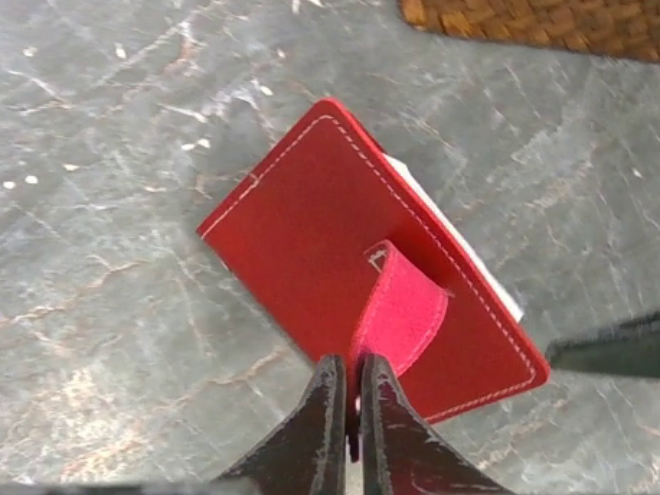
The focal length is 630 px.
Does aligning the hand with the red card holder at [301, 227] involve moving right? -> no
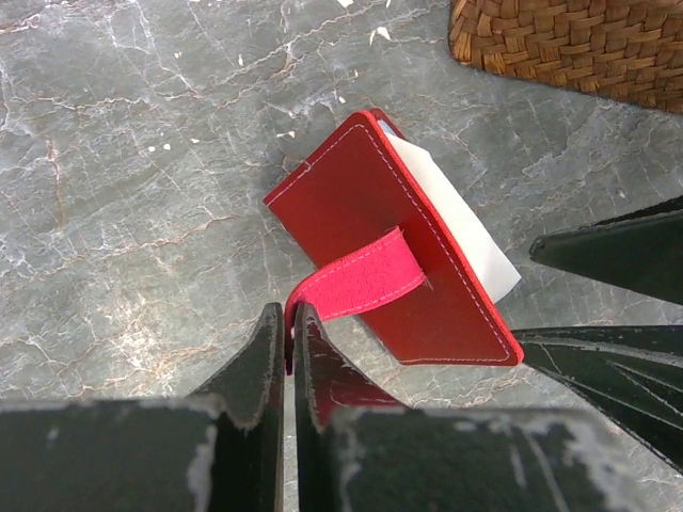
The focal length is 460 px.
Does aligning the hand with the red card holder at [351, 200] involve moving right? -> yes
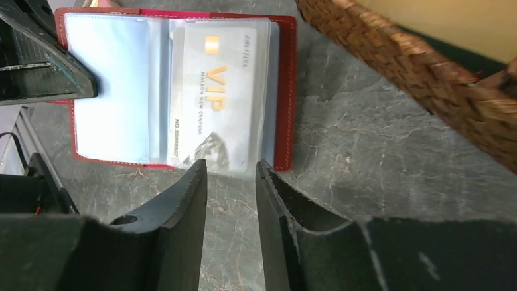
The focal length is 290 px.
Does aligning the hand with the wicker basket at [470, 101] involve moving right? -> yes
